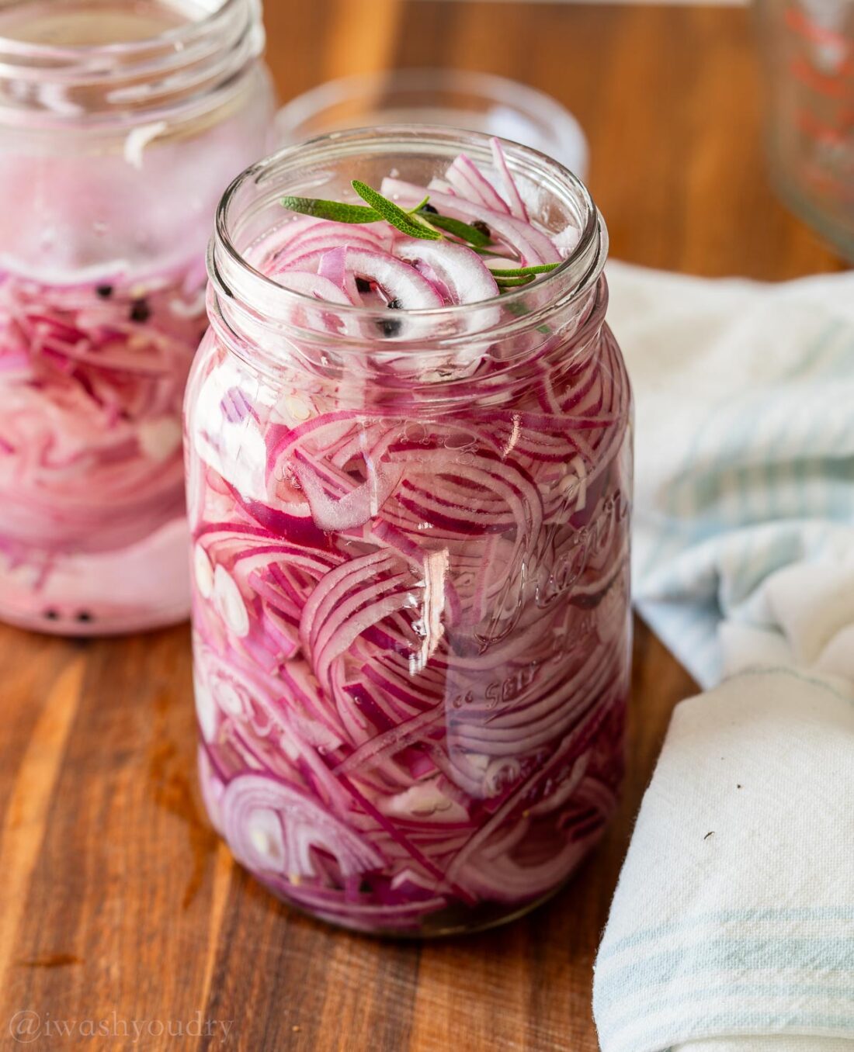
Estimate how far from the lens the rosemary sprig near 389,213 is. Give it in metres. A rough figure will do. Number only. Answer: 0.48
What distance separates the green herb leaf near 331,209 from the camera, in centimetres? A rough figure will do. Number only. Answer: 49
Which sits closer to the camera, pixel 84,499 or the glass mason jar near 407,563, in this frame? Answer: glass mason jar near 407,563
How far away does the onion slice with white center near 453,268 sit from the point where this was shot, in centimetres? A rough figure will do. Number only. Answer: 48
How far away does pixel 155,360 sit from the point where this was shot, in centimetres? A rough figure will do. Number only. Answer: 59
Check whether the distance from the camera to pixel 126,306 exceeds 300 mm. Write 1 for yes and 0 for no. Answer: 1
